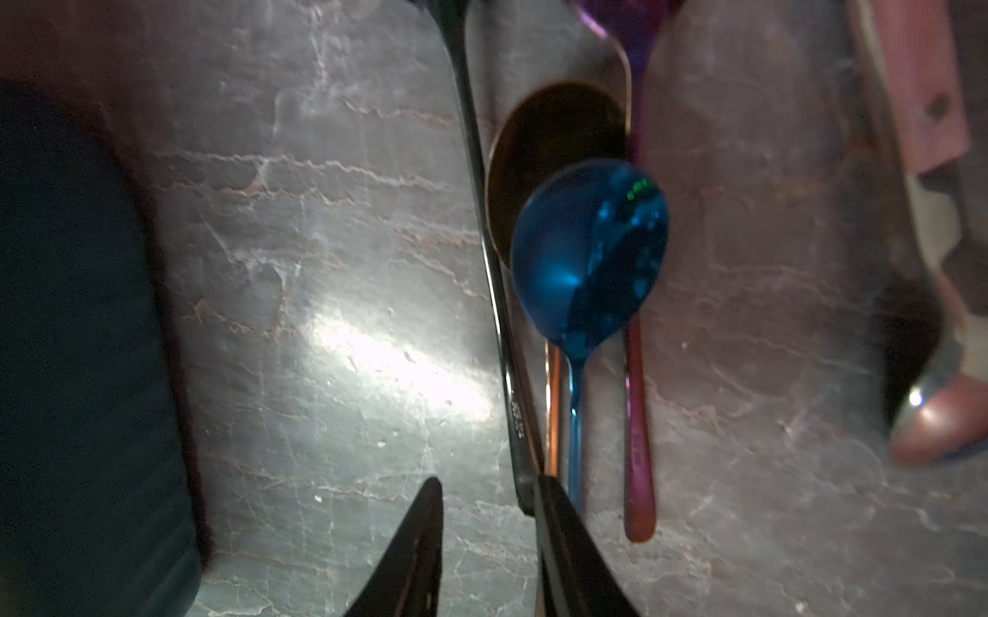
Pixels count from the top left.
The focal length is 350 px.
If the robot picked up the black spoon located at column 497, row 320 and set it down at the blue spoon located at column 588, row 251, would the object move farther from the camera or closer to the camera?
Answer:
Closer
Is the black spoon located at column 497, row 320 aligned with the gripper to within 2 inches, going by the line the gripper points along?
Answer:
Yes
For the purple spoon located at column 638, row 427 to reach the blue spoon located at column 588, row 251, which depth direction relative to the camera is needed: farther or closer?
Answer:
Closer
